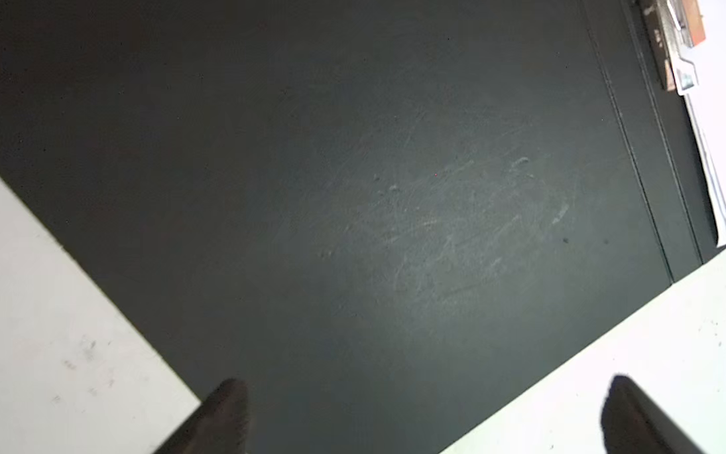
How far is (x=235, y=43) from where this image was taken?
0.17 m

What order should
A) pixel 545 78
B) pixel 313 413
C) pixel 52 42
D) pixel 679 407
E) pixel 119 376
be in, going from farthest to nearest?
1. pixel 679 407
2. pixel 313 413
3. pixel 119 376
4. pixel 545 78
5. pixel 52 42

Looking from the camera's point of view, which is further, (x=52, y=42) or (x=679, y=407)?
(x=679, y=407)

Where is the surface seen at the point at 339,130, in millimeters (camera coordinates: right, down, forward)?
(-9, -39, 187)

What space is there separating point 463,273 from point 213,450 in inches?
6.04

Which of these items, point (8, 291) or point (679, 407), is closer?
point (8, 291)

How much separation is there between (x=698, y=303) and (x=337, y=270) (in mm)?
222

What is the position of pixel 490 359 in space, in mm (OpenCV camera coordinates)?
(69, 65, 243)

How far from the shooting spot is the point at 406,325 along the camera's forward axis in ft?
0.74

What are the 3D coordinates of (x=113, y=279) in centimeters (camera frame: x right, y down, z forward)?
(-9.8, 1.7, 19.6)

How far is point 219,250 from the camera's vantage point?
0.651 feet

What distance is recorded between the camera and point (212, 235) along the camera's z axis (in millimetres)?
196

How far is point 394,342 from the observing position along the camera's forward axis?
9.01 inches

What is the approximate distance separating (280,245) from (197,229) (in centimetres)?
3.3

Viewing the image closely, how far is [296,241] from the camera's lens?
0.20 m

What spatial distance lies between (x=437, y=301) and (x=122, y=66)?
0.535 feet

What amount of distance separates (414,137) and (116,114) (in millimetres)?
115

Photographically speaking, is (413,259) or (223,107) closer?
(223,107)

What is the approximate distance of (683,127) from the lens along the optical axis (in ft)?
0.69

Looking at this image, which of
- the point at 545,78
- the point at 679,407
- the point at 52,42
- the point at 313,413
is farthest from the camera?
the point at 679,407

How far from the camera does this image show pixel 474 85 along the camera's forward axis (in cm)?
18.8

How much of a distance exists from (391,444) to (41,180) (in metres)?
0.20

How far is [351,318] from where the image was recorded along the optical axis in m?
0.22
